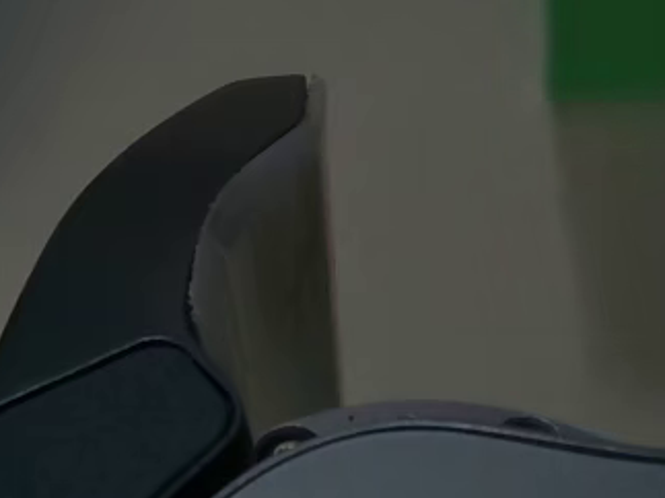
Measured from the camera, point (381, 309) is eleven inches away.
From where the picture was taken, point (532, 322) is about ten inches away.
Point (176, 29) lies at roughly ten inches from the camera.
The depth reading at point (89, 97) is ten inches.
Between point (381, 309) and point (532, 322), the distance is two inches.
